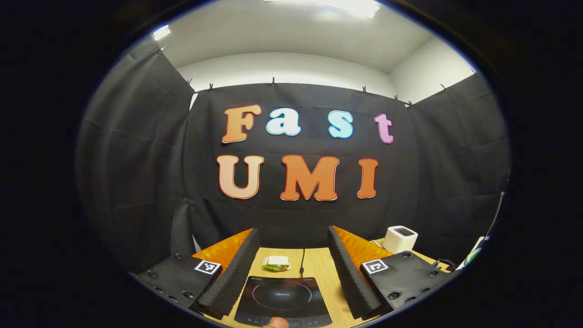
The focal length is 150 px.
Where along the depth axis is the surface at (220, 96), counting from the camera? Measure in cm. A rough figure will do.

Roughly 100 cm from the viewpoint.

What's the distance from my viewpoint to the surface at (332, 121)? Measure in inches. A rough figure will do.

Its depth is about 37 in.

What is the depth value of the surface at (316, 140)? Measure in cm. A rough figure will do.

Estimated at 94 cm.

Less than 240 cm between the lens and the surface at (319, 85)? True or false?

True

